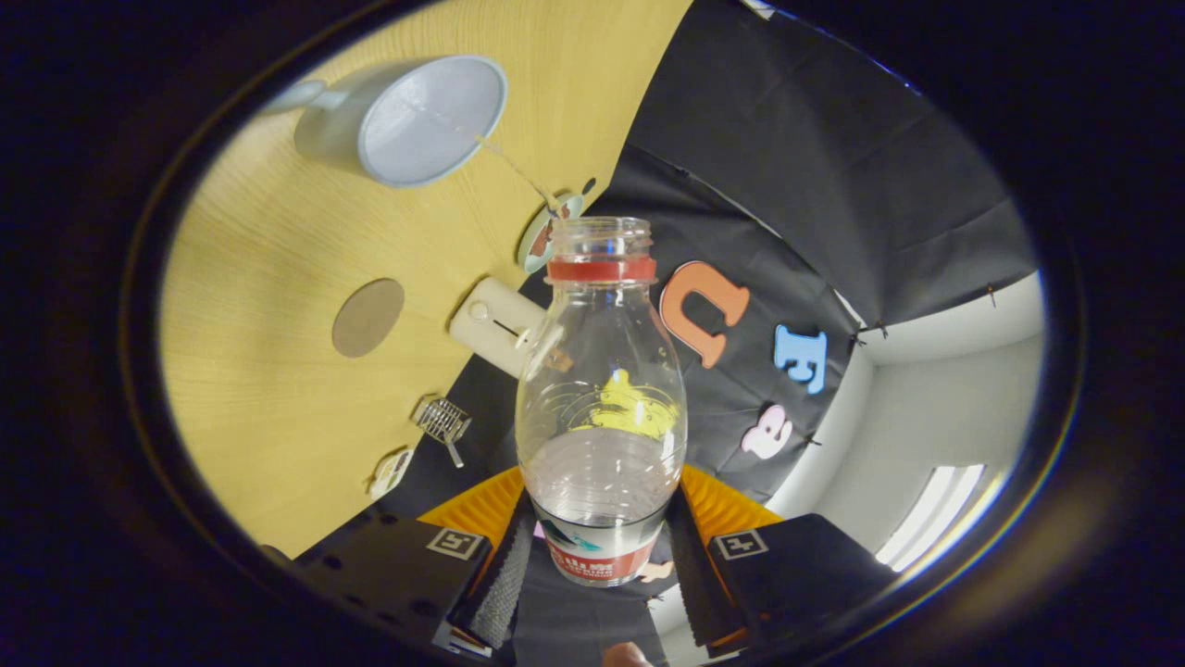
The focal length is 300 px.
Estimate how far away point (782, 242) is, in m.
1.04
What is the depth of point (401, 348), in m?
0.36
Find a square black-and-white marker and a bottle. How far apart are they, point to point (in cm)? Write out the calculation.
Square black-and-white marker: at (455, 543), depth ≈ 6.3 cm
Bottle: at (603, 399), depth ≈ 8.9 cm
Difference across the image ≈ 6.6 cm
Depth difference = 8.9 - 6.3 = 2.6 cm
Straight-line distance = √(difference across the image² + depth difference²) = √(6.6² + 2.6²) = 7.1 cm
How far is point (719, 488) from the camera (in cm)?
10.5
